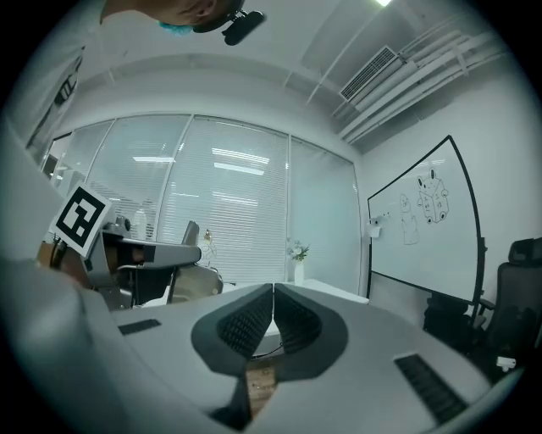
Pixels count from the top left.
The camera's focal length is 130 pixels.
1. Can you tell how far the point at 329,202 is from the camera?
135.6cm
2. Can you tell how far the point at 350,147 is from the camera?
165.3cm
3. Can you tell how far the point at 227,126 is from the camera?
109.2cm
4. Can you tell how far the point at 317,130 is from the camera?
146.3cm
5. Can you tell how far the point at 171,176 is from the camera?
86.5cm
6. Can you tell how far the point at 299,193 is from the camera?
124.3cm
